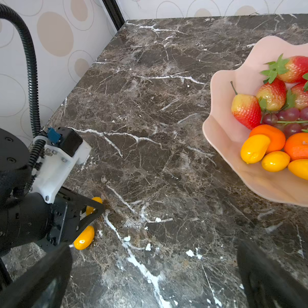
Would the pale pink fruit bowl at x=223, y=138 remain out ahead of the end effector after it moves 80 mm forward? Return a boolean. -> true
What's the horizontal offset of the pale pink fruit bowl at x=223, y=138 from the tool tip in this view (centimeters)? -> 10 cm to the right
